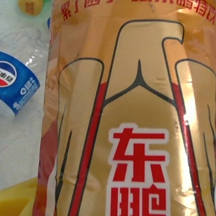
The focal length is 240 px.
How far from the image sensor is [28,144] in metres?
0.259

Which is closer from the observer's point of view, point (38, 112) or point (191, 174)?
point (191, 174)

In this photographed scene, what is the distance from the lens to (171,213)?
1.91 inches

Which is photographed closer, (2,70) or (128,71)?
(128,71)

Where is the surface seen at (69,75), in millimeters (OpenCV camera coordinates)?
(-9, -8, 58)

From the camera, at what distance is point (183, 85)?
52 mm

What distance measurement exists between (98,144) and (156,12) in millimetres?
33

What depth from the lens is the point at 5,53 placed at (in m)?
0.234

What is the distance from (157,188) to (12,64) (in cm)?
21.4

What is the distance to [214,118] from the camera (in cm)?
5.5

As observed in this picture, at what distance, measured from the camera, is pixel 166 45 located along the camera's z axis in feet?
0.172

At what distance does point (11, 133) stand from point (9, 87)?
5.9 centimetres

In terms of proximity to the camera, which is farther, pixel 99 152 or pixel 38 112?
pixel 38 112

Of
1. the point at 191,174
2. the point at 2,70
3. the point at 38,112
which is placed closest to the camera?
the point at 191,174

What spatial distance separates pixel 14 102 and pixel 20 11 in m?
0.180

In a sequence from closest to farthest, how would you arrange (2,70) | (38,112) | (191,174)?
(191,174) → (2,70) → (38,112)

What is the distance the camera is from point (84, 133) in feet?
0.175

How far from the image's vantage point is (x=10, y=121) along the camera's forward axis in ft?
0.870

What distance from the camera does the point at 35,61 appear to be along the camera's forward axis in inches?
9.53

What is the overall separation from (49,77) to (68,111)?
0.045ft

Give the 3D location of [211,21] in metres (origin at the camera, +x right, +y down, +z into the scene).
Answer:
(0.027, -0.022, 0.058)

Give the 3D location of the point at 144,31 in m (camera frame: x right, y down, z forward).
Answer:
(0.008, -0.018, 0.053)

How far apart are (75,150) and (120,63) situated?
22 millimetres
